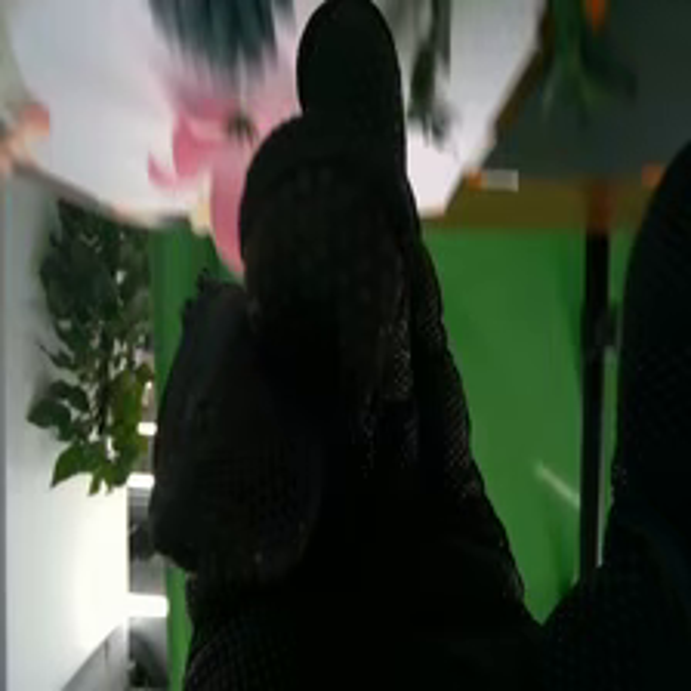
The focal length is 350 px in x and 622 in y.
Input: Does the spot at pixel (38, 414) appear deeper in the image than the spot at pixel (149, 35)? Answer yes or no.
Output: Yes
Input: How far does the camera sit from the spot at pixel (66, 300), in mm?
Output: From the lens, the spot at pixel (66, 300) is about 2530 millimetres away.
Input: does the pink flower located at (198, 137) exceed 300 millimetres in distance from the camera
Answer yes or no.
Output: No
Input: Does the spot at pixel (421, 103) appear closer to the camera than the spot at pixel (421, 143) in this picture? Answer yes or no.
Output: Yes
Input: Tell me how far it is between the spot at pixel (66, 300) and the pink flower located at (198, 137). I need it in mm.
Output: The estimated distance from the pink flower located at (198, 137) to the spot at pixel (66, 300) is 3101 millimetres.
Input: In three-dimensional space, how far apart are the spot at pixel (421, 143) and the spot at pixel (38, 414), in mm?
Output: The segment joining the spot at pixel (421, 143) and the spot at pixel (38, 414) has a length of 3175 millimetres.
